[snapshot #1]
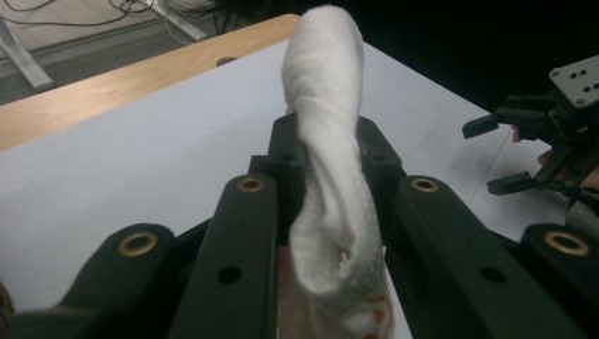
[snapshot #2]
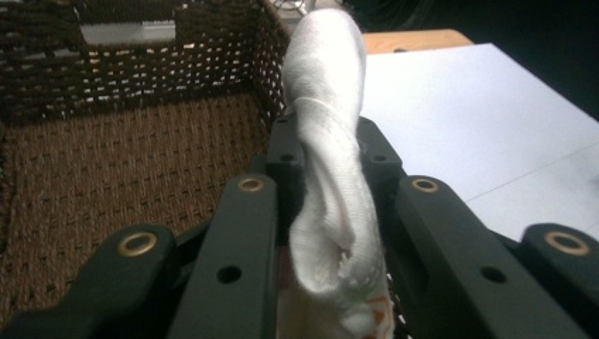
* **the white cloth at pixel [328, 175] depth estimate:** 0.088 m
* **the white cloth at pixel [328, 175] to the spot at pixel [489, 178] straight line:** 0.394 m
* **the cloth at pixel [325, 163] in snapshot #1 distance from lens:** 0.090 m
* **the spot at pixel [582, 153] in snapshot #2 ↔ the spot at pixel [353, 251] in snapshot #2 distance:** 0.612 m
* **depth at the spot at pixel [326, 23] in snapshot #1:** 0.114 m
